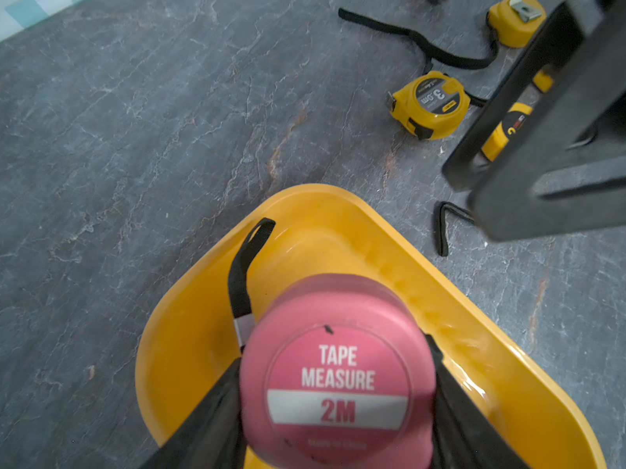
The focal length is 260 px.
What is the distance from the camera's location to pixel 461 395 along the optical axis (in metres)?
0.067

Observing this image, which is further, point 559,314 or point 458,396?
point 559,314

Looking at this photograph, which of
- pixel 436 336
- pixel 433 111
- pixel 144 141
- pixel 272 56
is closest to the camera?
pixel 436 336

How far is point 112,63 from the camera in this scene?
28.7 cm

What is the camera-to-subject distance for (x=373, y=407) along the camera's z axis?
0.073 m

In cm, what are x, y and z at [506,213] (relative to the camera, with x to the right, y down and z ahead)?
(5.8, -0.6, 7.4)

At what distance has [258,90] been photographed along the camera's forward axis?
0.275 m

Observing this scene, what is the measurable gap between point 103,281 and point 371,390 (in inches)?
9.57

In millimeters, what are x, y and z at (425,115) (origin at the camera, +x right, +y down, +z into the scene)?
(102, -100, 227)

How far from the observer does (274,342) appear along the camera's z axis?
0.251 feet

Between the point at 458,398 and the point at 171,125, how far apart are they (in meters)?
0.301

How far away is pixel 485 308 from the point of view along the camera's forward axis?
0.696 ft

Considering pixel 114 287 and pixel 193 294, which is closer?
pixel 193 294

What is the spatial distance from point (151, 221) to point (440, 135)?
27.3 centimetres

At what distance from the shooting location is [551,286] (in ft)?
0.704

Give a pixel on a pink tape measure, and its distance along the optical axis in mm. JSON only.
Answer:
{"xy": [338, 378], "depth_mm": 73}

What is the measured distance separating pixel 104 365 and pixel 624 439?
396 mm

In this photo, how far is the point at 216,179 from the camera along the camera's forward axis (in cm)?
25.0
